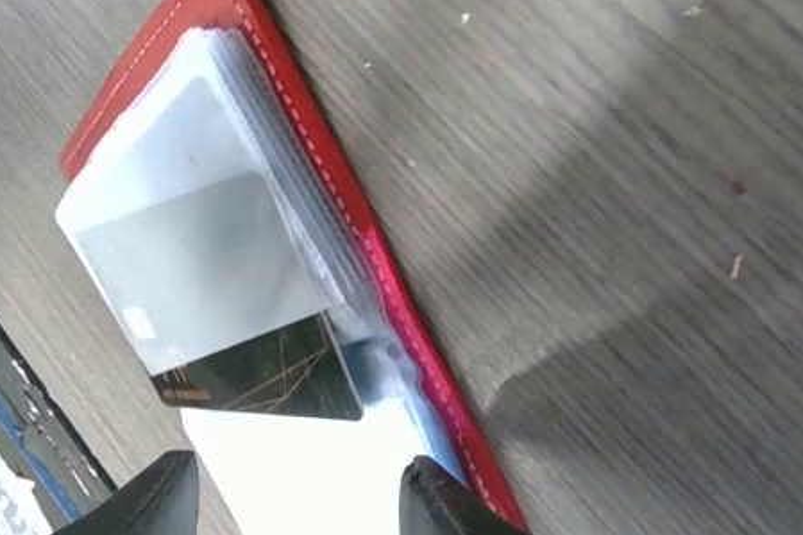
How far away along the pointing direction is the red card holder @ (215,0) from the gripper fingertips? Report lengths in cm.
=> ~6 centimetres
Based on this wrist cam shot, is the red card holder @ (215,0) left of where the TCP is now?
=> yep
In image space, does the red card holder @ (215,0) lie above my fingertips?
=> yep
